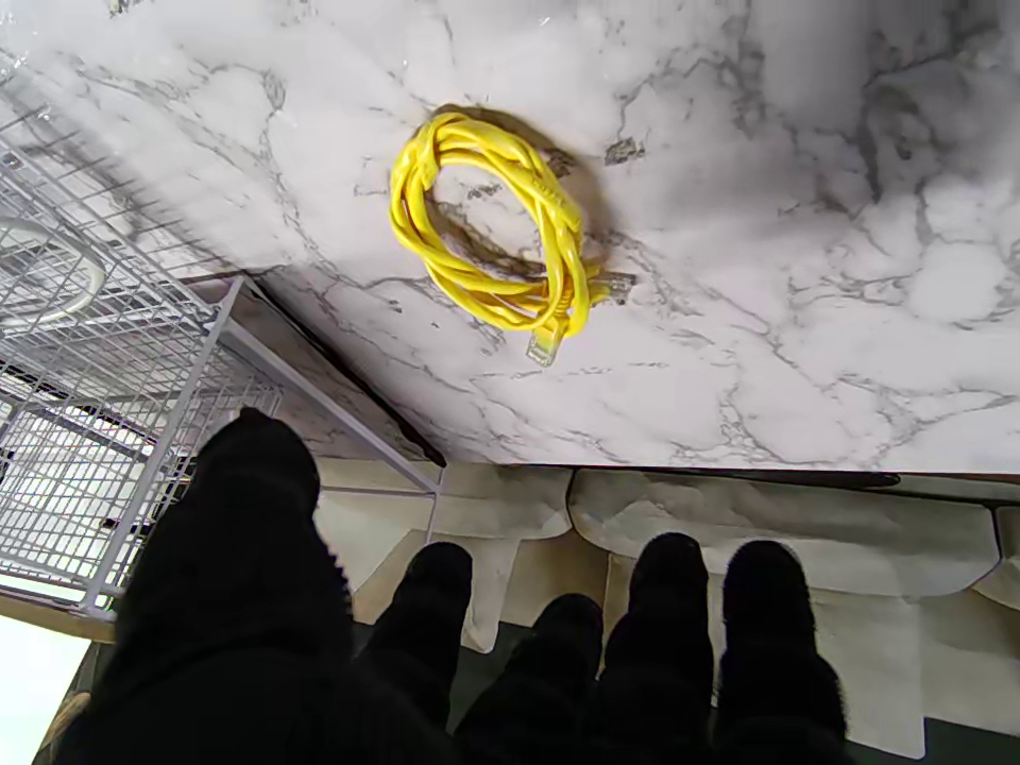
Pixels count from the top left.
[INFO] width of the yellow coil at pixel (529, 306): 9 cm
